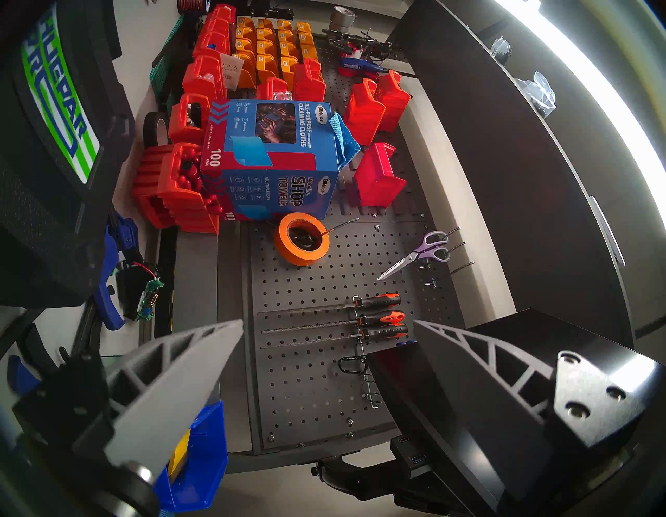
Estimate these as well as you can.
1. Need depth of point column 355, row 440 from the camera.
0.449 metres
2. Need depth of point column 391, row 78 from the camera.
0.670 metres
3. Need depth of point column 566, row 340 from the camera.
0.318 metres
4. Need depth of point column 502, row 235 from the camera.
0.637 metres
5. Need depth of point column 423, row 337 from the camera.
0.098 metres
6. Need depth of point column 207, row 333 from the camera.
0.099 metres
